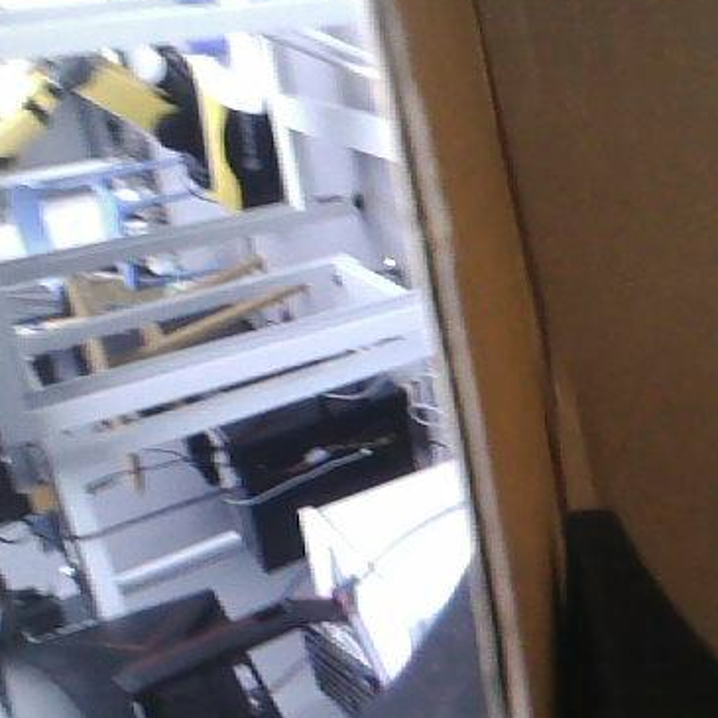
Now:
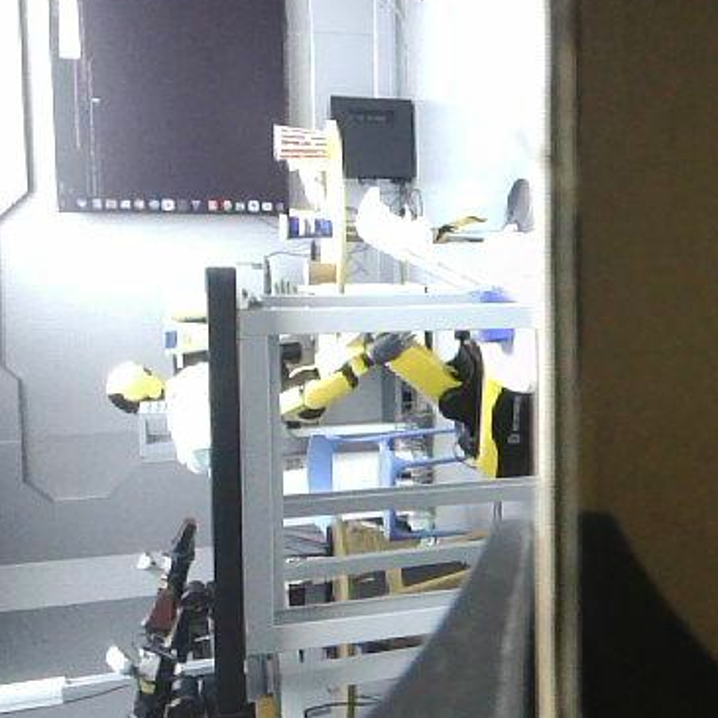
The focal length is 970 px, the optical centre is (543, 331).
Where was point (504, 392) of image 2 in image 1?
[230, 113]
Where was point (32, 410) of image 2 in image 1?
out of view
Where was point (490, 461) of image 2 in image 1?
[231, 192]
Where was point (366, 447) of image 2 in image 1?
[79, 191]
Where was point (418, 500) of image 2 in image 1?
[157, 246]
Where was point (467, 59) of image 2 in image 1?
out of view
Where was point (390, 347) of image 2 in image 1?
[78, 71]
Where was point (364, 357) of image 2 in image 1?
[50, 87]
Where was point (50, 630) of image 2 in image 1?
out of view
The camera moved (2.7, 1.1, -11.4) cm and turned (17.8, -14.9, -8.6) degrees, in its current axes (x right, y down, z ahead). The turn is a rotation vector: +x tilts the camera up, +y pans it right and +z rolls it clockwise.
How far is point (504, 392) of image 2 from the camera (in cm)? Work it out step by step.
Match in image 1: (230, 113)
Lens distortion: small
Corrected for the turn = (230, 113) rotated by (-17.8, 14.9, 8.6) degrees = (509, 399)
Parallax in y = 399 − 392 = 7 px, too small to triangulate
Depth ≈ 307.3 cm
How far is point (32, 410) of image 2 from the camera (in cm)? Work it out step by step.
Match in image 1: out of view, so can't triangulate
Depth ≈ 501.4 cm
